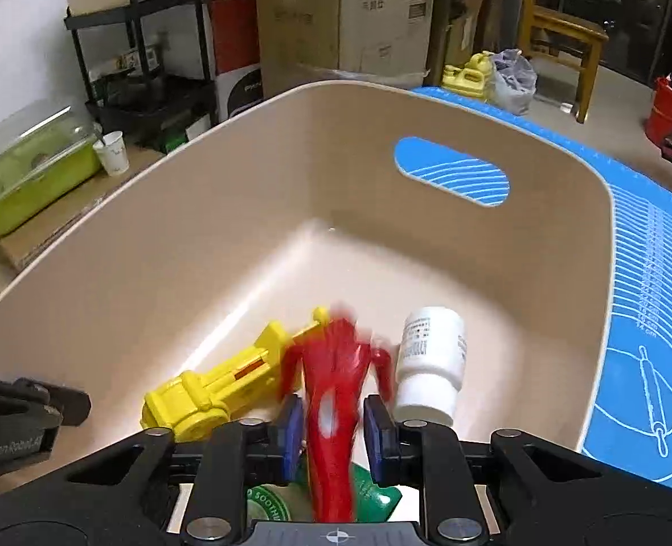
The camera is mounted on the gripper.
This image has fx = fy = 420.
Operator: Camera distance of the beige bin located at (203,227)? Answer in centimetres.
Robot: approx. 23.1 cm
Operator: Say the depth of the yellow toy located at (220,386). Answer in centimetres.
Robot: approx. 19.7 cm
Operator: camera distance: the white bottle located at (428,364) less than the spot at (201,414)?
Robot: nope
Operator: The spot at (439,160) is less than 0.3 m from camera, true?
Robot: nope
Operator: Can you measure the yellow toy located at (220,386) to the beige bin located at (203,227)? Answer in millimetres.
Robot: approx. 90 mm
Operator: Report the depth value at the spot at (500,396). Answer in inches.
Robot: approx. 8.8 in
